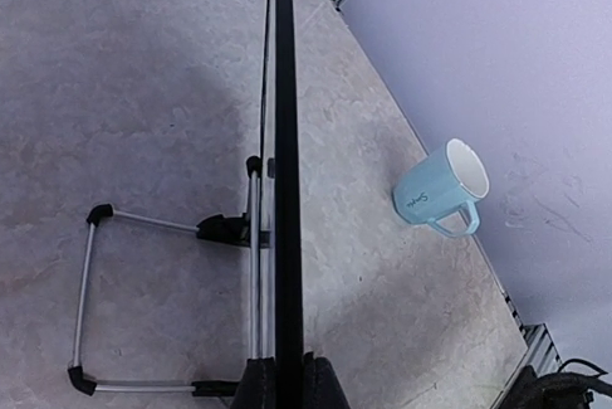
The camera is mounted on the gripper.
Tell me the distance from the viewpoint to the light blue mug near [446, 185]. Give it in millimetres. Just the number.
503
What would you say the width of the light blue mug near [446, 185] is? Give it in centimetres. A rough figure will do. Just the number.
11
